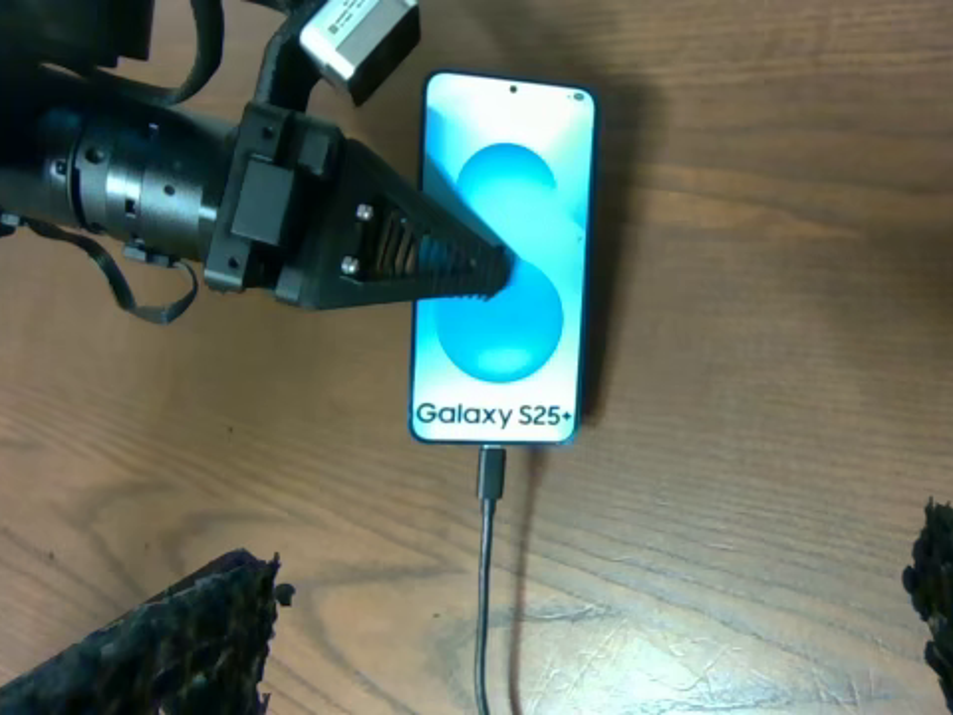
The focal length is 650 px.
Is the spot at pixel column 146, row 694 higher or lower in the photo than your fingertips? The spot at pixel column 146, row 694 is lower in the photo.
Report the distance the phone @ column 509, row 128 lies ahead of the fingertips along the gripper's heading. The phone @ column 509, row 128 is 8.8 inches ahead.
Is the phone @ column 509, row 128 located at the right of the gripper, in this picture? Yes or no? no
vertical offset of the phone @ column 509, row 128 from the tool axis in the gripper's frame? It's 1.8 inches up.
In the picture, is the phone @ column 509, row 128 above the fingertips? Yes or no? Yes.
